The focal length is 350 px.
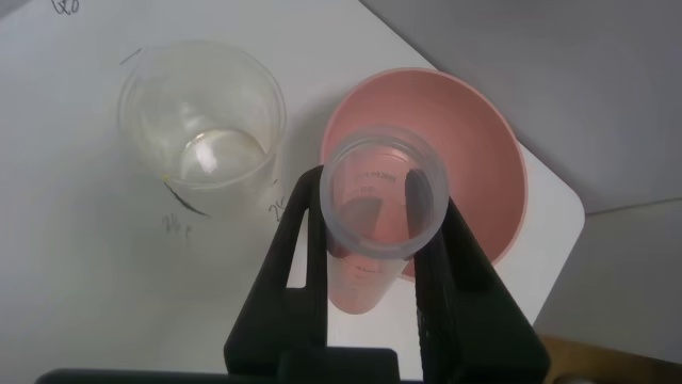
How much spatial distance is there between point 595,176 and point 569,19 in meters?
0.16

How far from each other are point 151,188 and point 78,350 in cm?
11.6

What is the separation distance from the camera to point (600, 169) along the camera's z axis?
314mm

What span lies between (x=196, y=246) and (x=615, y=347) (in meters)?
0.69

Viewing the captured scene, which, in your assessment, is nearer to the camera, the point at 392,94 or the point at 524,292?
the point at 392,94

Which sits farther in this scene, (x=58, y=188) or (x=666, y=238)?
(x=666, y=238)

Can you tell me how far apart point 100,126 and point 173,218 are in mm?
89

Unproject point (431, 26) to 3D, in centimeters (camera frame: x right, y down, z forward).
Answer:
(8.3, -15.2, 30.9)

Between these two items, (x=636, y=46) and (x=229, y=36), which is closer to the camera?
(x=636, y=46)

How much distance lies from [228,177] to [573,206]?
1.090 feet

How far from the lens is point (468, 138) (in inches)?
10.83

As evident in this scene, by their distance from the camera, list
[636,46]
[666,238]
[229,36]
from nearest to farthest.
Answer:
[636,46] → [229,36] → [666,238]

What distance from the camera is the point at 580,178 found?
337 millimetres

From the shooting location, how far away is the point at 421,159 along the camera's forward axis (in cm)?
10.0

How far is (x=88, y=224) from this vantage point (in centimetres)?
24.3

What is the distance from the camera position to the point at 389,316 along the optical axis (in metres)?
0.28

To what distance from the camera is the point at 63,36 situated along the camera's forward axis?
0.27m

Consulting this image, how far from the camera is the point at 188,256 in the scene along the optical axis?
25.2 centimetres

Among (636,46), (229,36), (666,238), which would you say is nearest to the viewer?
(636,46)

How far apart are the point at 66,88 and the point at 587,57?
0.39m

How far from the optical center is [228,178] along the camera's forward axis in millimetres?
267

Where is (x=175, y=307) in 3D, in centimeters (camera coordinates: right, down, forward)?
(-11.5, 7.9, 24.3)

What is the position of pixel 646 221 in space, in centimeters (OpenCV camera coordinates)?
(29.3, 2.4, 32.6)
